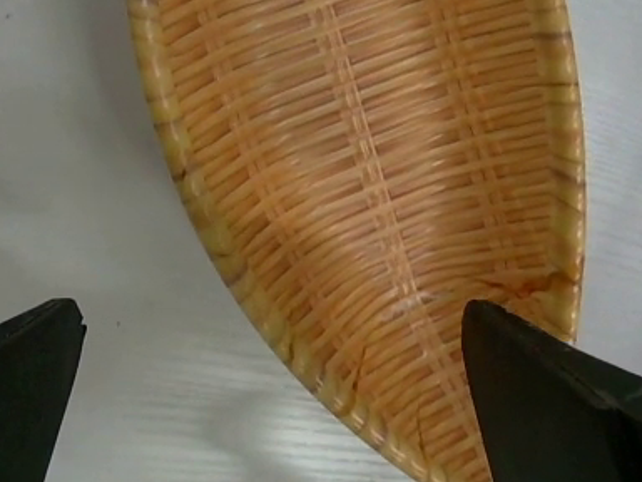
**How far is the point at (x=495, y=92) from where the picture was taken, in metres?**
~0.181 m.

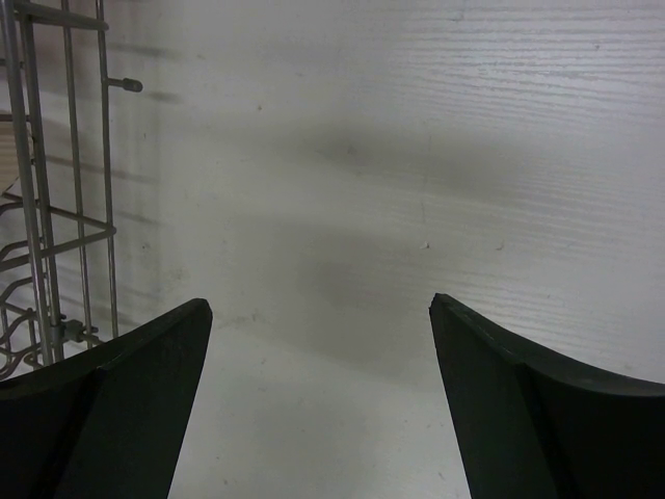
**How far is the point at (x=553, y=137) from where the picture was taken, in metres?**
~0.192 m.

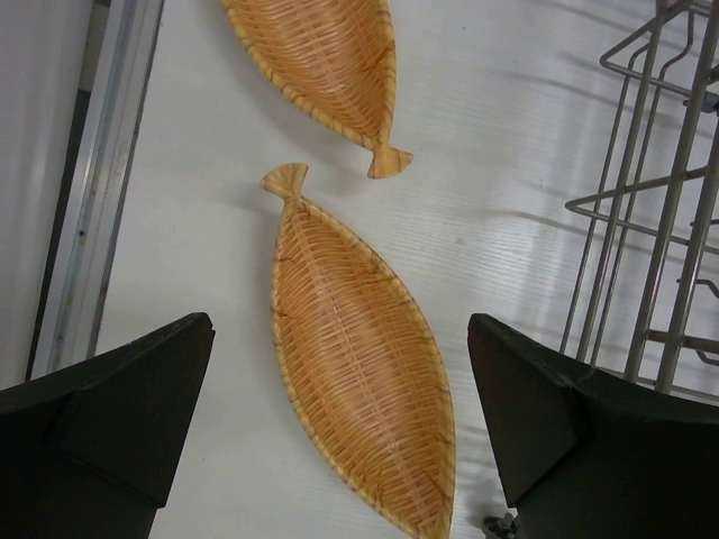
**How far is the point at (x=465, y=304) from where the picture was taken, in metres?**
~0.342 m.

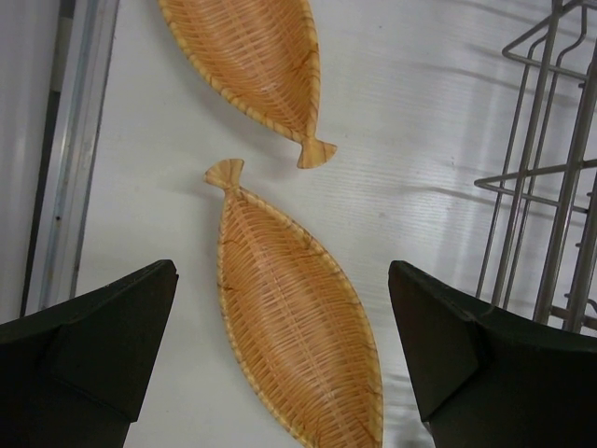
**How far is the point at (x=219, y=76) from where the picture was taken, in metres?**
~0.280 m.

